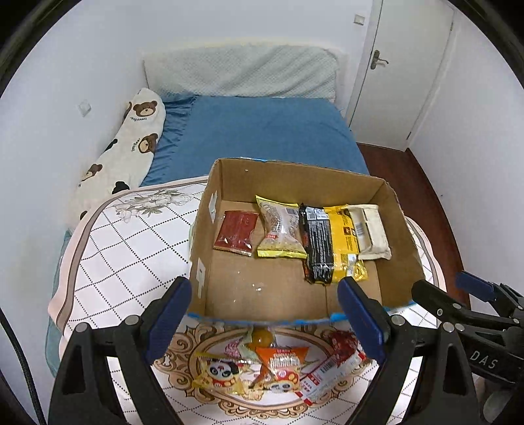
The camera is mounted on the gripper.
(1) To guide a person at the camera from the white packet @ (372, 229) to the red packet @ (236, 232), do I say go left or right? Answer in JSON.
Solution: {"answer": "left"}
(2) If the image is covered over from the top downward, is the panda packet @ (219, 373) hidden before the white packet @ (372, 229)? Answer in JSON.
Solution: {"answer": "no"}
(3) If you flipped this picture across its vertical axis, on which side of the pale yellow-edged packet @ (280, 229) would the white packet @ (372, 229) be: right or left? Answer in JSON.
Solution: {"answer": "left"}
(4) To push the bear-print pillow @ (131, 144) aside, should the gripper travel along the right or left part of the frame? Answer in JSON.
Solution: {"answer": "left"}
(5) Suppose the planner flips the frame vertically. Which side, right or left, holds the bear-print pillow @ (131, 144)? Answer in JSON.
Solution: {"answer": "left"}
